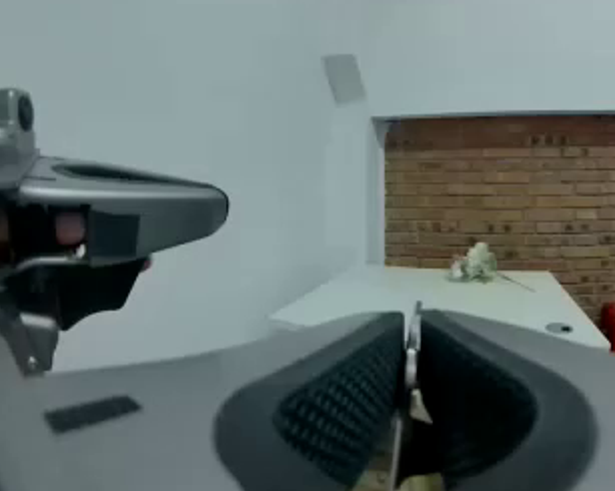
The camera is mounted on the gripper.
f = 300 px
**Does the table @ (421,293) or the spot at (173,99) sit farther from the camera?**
table @ (421,293)

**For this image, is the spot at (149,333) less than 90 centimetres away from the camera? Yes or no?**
yes

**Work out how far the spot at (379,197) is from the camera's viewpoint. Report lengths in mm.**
1391

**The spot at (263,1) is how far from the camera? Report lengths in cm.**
78.3

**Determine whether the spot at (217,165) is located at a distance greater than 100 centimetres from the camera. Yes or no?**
no

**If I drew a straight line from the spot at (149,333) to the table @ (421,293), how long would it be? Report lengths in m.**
0.734

